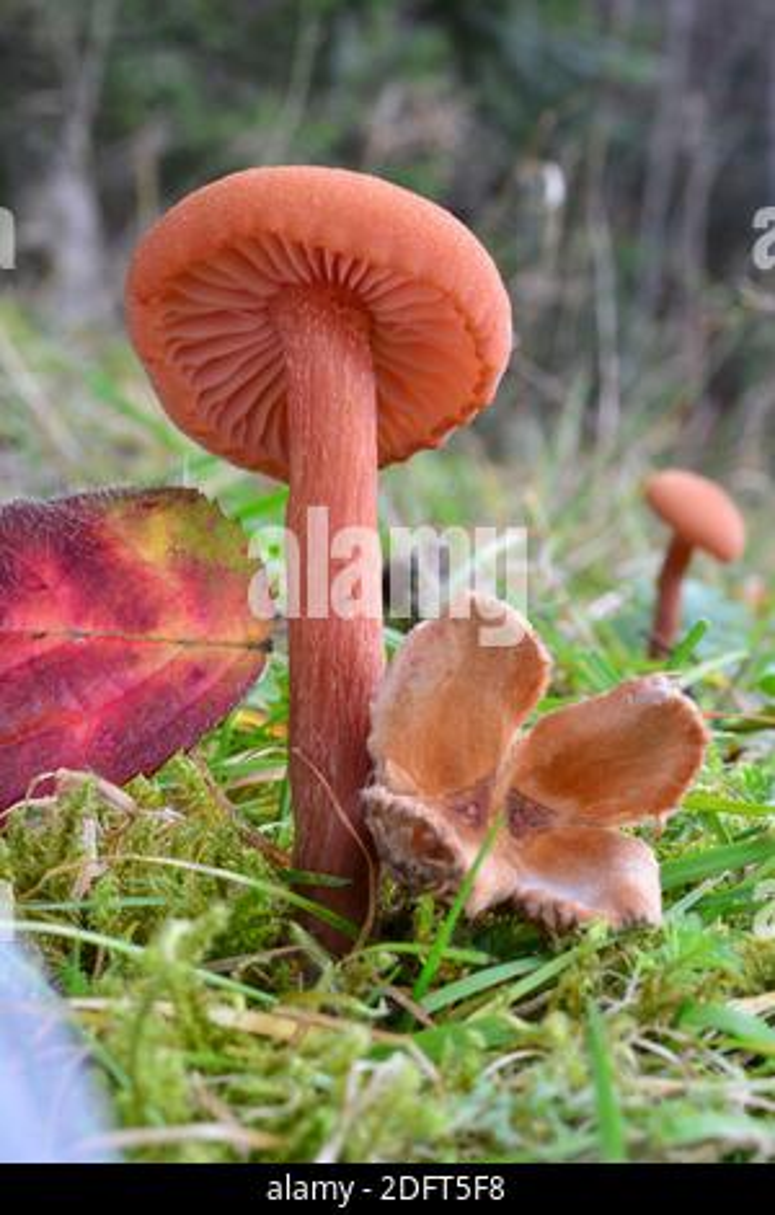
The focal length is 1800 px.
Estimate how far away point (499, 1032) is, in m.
0.15
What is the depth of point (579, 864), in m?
0.17
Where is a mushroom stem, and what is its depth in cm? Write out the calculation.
Location: (324, 577)
Endpoints: (329, 293), (339, 950)
Apparent size = √((339 - 329)² + (950 - 293)²) = 657 px
Physical size ≈ 6.4 cm
Depth = focal length · physical size / apparent size = 1800 · 6.4 / 657 = 17.5 cm
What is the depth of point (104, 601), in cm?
17.6
